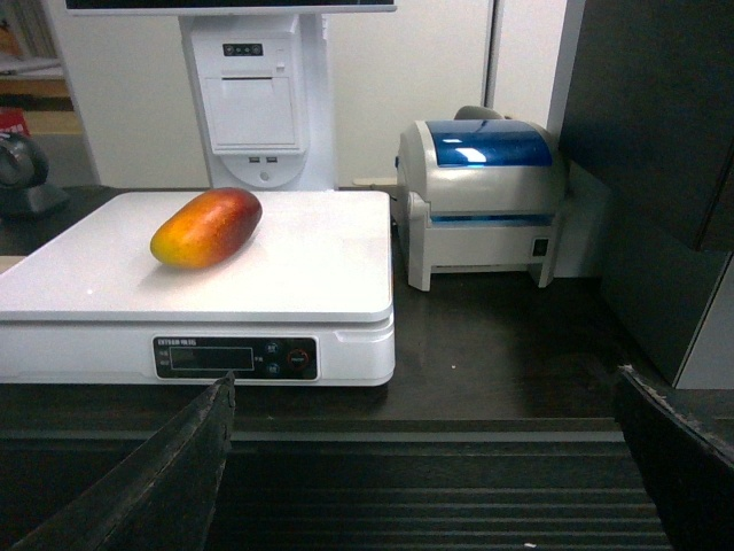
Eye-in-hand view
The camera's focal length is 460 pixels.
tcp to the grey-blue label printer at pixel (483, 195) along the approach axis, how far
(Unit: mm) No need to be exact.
408 millimetres
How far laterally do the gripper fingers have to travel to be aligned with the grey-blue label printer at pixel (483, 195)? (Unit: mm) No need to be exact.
right 102 millimetres
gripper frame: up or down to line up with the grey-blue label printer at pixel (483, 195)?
down
